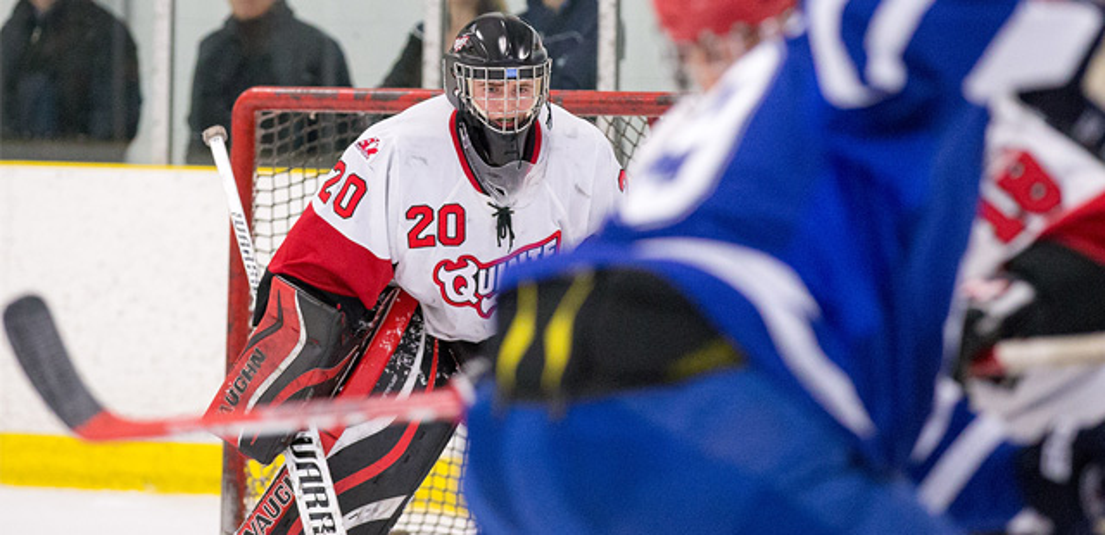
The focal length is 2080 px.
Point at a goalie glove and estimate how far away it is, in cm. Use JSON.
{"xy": [287, 361], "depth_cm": 475.7}
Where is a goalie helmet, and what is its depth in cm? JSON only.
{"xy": [498, 99], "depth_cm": 478.5}
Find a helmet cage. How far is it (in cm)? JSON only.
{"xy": [503, 94], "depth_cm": 479.9}
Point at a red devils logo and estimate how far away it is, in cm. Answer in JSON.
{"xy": [484, 276], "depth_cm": 482.4}
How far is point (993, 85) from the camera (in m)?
2.585
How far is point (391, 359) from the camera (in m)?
4.861
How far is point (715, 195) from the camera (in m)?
2.588
